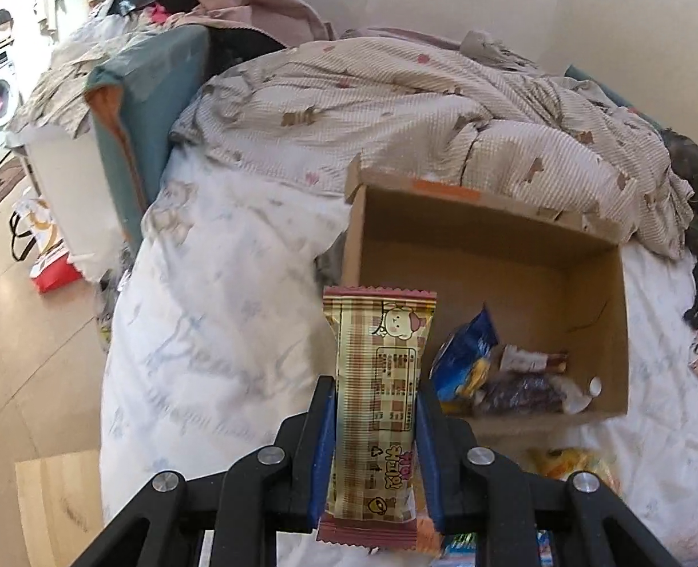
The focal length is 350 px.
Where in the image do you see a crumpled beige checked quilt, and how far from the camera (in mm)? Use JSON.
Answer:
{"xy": [429, 111], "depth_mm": 538}

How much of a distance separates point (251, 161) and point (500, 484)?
1.856 feet

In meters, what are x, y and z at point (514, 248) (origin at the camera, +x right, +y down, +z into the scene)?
(0.175, -0.039, 0.345)

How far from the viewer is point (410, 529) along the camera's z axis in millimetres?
99

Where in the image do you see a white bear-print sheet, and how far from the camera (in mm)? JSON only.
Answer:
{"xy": [223, 334], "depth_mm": 342}

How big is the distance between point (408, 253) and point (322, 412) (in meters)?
0.282

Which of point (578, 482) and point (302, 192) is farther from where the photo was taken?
point (302, 192)

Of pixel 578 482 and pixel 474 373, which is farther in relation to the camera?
pixel 474 373

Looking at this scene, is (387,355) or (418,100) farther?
(418,100)

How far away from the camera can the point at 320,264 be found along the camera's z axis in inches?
15.36

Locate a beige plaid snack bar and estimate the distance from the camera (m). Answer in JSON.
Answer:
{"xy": [377, 385], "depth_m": 0.112}

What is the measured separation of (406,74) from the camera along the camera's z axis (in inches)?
22.83

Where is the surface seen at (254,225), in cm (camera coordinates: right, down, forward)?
(-12.8, -7.8, 45.9)

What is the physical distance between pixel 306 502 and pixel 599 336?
371mm

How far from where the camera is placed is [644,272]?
51.1 centimetres

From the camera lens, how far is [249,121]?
1.954ft

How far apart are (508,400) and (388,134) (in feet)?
1.432

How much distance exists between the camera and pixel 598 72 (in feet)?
3.494

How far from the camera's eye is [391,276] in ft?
1.155

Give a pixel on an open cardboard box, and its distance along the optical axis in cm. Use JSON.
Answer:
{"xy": [486, 254], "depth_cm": 37.0}

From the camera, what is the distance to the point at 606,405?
27.8 centimetres
